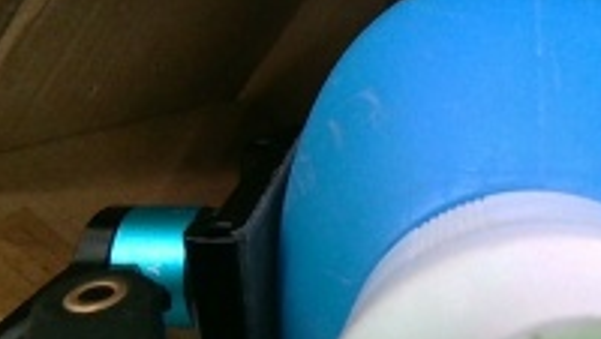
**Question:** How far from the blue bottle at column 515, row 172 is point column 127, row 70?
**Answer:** 9.6 centimeters.

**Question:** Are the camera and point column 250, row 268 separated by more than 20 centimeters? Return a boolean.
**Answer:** False

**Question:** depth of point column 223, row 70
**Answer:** 20.6 centimeters.

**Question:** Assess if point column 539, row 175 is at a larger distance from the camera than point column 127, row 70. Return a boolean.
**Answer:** False

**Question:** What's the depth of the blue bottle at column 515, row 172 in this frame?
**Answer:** 7.6 centimeters.

